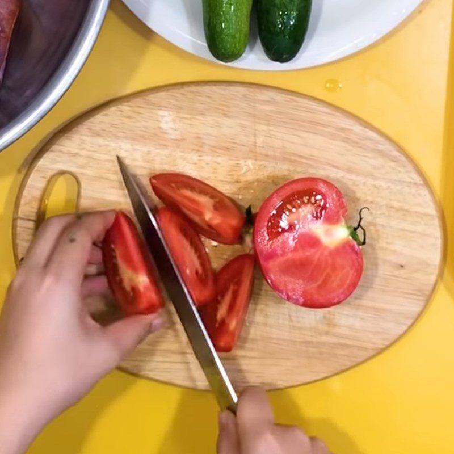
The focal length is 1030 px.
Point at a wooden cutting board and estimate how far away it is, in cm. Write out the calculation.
Position in the image: (249, 171)
Edge pixels: (75, 120), (426, 301)
Span in pixels = sqrt((426 - 75)^2 + (301 - 120)^2) = 395 px
Physical span ≈ 25.8 cm
Distance from the camera = focal length * physical span / span in pixels = 1030 * 25.8 / 395 = 67.3 cm
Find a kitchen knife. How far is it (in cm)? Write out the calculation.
Position in the image: (178, 292)
Edge pixels: (117, 156), (232, 410)
Span in pixels = sqrt((232 - 117)^2 + (410 - 156)^2) = 279 px
Physical span ≈ 17.8 cm
Distance from the camera = focal length * physical span / span in pixels = 1030 * 17.8 / 279 = 65.7 cm
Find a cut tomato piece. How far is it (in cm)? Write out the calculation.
Position in the image: (308, 243)
Edge pixels: (290, 182), (325, 306)
Span in pixels = sqrt((325 - 290)^2 + (306 - 182)^2) = 129 px
Physical span ≈ 8.1 cm
Distance from the camera = focal length * physical span / span in pixels = 1030 * 8.1 / 129 = 64.7 cm
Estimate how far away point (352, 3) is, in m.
0.652
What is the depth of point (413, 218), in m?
0.674
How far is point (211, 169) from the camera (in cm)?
67.0
